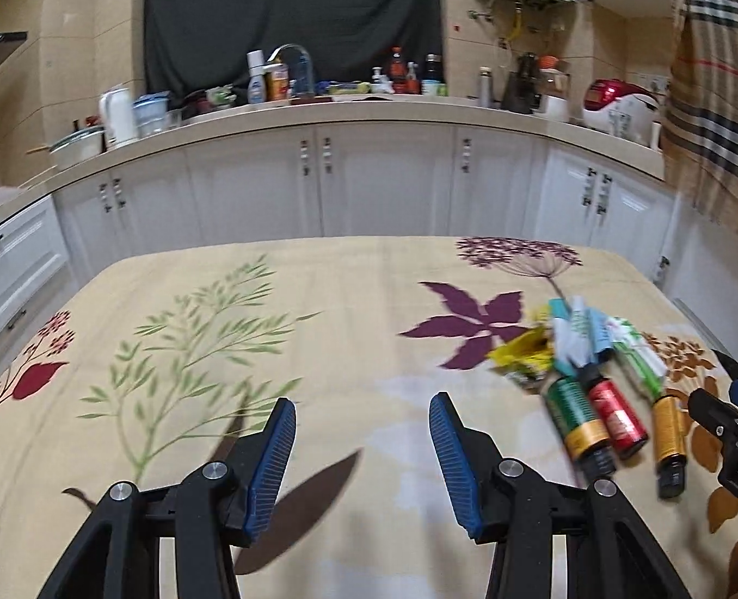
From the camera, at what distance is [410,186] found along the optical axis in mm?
1045

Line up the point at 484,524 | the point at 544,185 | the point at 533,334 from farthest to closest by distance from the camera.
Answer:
the point at 544,185 > the point at 533,334 > the point at 484,524

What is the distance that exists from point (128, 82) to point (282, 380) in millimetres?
1881

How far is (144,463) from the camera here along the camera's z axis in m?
0.148

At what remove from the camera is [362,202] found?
3.495 feet

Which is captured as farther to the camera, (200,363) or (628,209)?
(628,209)

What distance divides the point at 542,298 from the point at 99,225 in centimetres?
143.0

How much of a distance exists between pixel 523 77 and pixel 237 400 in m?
1.574

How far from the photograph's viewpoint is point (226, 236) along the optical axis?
108.0 centimetres

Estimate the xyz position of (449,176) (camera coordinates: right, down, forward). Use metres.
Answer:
(0.265, -0.408, 1.032)

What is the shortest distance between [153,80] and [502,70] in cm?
172.6

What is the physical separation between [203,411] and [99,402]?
97 mm

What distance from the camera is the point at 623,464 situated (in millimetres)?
141

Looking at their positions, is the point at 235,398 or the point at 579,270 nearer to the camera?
the point at 235,398

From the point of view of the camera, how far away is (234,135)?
899 mm

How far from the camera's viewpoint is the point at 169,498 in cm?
6.2

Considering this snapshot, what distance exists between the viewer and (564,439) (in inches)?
6.48

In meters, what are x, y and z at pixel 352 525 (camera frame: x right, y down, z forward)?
(-0.007, 0.106, 0.131)

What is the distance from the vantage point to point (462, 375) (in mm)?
214

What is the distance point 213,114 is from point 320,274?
1.430m

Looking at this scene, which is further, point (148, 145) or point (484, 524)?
point (148, 145)

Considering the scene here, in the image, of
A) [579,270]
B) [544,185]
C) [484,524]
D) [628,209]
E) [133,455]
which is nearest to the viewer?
[484,524]

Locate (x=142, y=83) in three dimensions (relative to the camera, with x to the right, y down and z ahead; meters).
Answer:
(-1.172, -1.172, 1.172)
